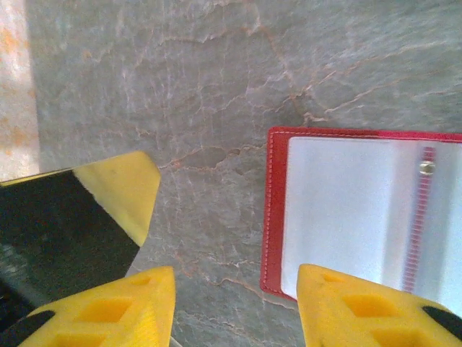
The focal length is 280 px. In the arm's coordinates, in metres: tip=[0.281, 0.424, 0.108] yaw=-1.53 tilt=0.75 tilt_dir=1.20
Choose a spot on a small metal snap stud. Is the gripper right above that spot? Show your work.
Small metal snap stud: at (427, 168)
Where the gripper would land: (336, 212)
Offset right in the picture ≈ 0.040 m
Offset up in the picture ≈ 0.029 m
Picture right, in the arm's axes = (cos(yaw), sin(yaw)) = (cos(-1.53), sin(-1.53)) = (0.041, -0.999)
Picture up, in the arm's axes = (-sin(yaw), cos(yaw)) = (0.999, 0.041)
Move = offset right * picture right + offset up * picture up = 0.040 * (0.041, -0.999) + 0.029 * (0.999, 0.041) = (0.031, -0.039) m
Goal = tip + move = (0.281, 0.424) + (0.031, -0.039) = (0.312, 0.385) m
Length of the move = sqrt(0.031^2 + (-0.039)^2) = 0.050 m
Lined up (within 0.02 m)? 0.050 >= 0.02, so no
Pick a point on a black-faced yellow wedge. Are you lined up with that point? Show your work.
Black-faced yellow wedge: at (86, 210)
Where the gripper would land: (336, 212)
Offset right in the picture ≈ -0.040 m
Offset up in the picture ≈ 0.022 m
Picture right, in the arm's axes = (cos(yaw), sin(yaw)) = (cos(-1.53), sin(-1.53)) = (0.041, -0.999)
Picture up, in the arm's axes = (-sin(yaw), cos(yaw)) = (0.999, 0.041)
Move = offset right * picture right + offset up * picture up = -0.040 * (0.041, -0.999) + 0.022 * (0.999, 0.041) = (0.020, 0.041) m
Goal = tip + move = (0.281, 0.424) + (0.020, 0.041) = (0.301, 0.465) m
Length of the move = sqrt(0.020^2 + 0.041^2) = 0.046 m
Lined up (within 0.02 m)? 0.046 >= 0.02, so no
